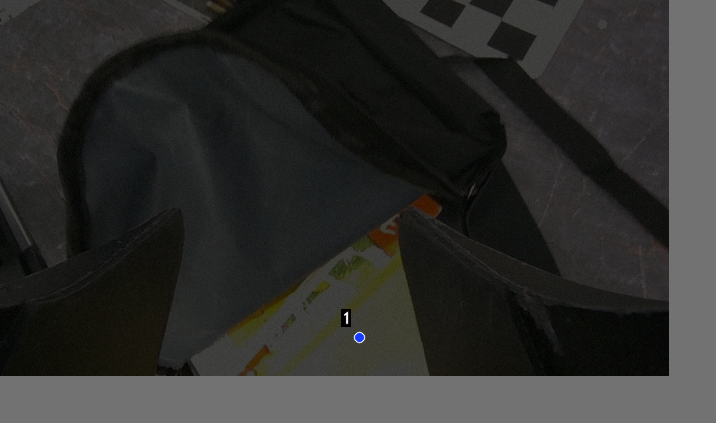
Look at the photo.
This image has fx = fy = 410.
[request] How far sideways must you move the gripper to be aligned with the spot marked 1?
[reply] 48 millimeters right
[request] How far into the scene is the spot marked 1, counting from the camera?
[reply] 292 millimeters
